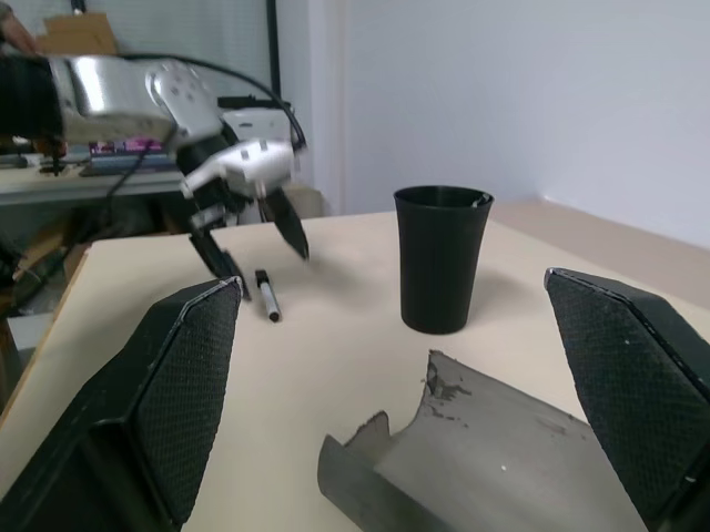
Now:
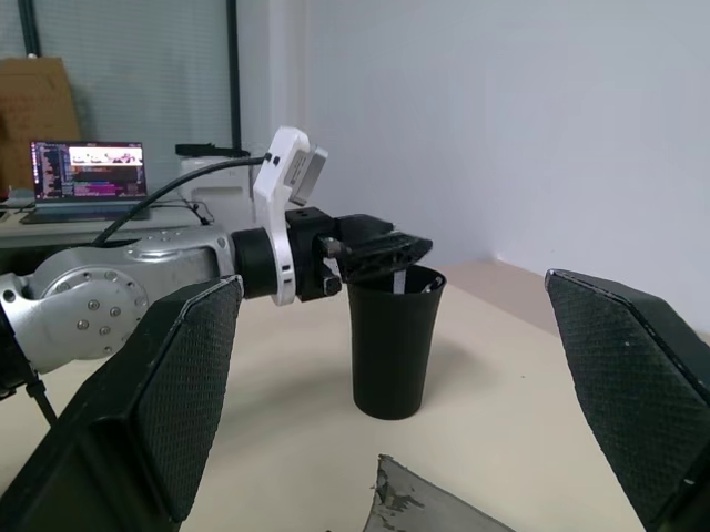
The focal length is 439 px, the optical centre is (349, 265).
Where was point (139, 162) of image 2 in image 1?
hidden
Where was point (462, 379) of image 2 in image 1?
[507, 302]
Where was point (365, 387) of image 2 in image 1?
[412, 301]
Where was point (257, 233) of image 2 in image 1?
moved
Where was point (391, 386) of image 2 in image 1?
[438, 301]
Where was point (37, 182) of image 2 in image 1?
hidden
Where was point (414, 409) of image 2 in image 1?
[460, 325]
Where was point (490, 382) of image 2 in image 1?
[536, 305]
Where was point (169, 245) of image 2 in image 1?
moved
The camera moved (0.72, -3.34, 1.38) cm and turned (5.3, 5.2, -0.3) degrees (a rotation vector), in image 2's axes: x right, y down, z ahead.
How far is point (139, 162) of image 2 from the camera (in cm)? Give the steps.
Match in image 1: hidden, so can't triangulate
Depth: about 140.1 cm
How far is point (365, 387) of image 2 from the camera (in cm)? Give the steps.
Match in image 1: (412, 301)
Lens distortion: small
Corrected for the turn = (412, 301) rotated by (-5.3, -5.2, 0.3) degrees = (372, 342)
Disparity in y = 342 - 387 = -45 px
Pixels from centre = 342 - 265 = 77 px
Depth = (focal length * move down - pixels from centre * move ahead) / disparity = (439 * (-3.34) - 77 * 1.38) / (-45) = (-1466.26 - 106.26) / (-45) = -1572.52 / (-45) = 34.9 cm
